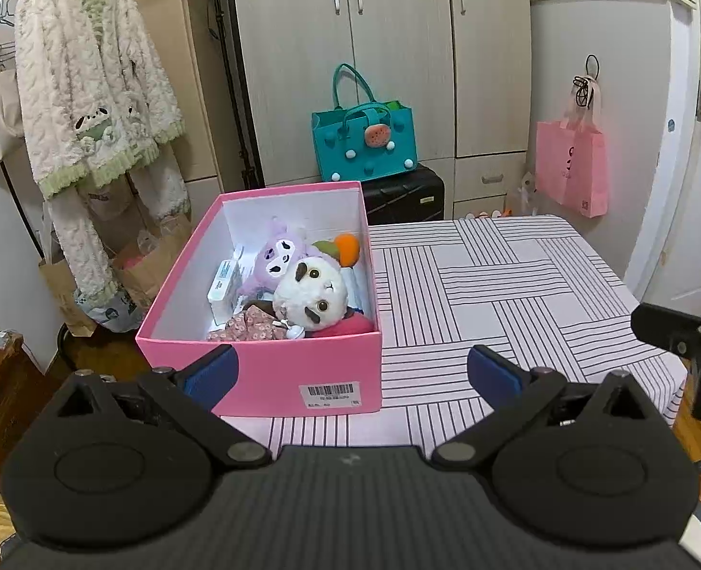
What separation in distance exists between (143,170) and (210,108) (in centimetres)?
32.1

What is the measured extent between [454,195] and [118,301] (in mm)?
1307

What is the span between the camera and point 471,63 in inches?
39.91

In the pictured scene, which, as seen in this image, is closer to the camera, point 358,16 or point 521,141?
point 358,16

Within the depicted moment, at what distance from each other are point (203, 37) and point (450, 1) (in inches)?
33.76

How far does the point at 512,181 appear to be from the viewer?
1.334 m

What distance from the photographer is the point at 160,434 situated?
60mm

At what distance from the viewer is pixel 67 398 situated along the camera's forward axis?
69mm

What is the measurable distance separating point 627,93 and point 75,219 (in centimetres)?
149.9

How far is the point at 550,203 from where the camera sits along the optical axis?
3.770ft

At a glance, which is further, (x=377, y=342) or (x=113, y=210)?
(x=113, y=210)

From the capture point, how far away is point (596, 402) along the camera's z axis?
71 millimetres

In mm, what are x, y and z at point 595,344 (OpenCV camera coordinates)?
(286, 74, 345)

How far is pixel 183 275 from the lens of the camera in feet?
1.160

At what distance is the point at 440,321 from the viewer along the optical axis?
40.6 cm

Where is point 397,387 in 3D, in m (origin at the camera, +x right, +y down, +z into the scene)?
(0.045, 0.100, 0.340)

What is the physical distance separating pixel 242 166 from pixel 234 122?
19.0 centimetres

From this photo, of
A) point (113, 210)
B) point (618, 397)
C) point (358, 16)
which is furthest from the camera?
point (113, 210)

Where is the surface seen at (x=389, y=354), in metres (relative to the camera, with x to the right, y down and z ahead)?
(0.041, 0.074, 0.375)

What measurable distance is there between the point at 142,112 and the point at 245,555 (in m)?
1.150

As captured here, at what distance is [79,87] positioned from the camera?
0.574m

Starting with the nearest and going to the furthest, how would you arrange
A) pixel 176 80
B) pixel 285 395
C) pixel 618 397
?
pixel 618 397 < pixel 285 395 < pixel 176 80

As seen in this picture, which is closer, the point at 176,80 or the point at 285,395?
the point at 285,395
